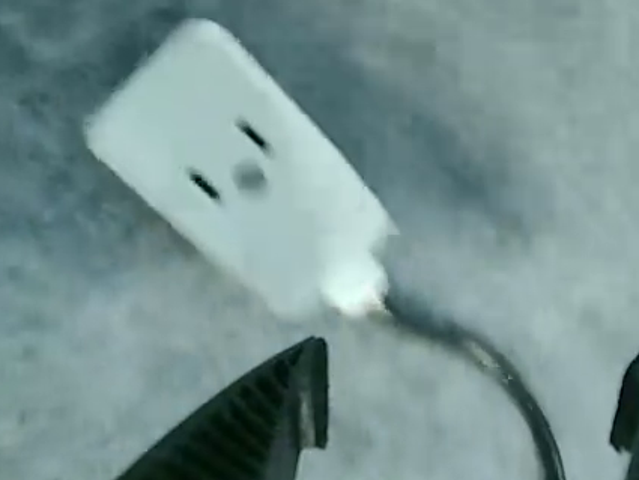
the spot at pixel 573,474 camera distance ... 0.17 m
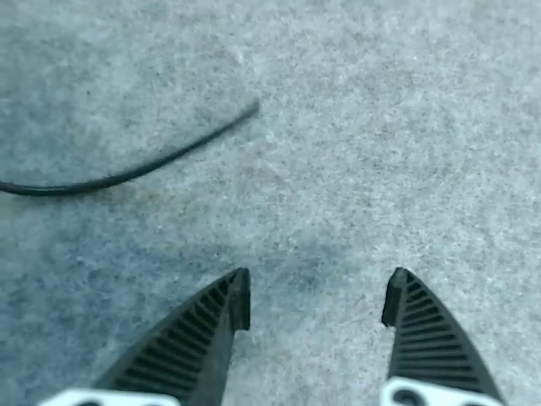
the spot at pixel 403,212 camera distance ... 0.16 m
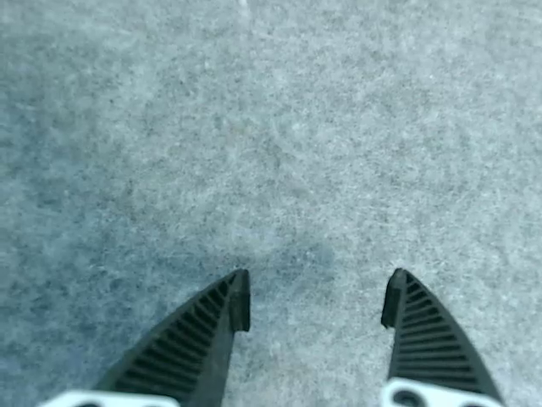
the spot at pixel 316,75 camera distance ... 0.17 m
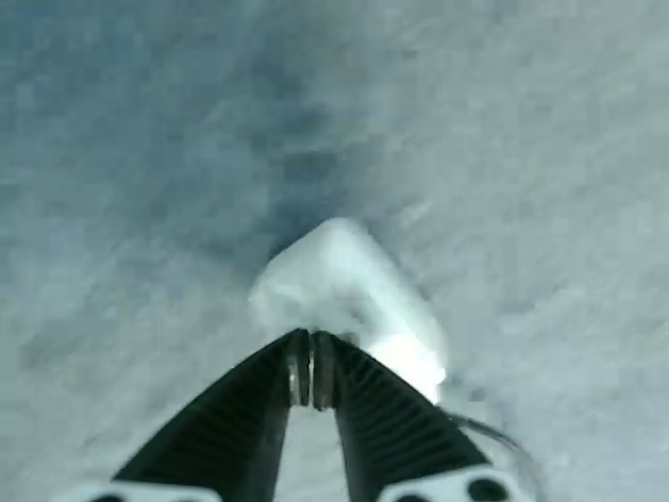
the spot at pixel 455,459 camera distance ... 0.09 m
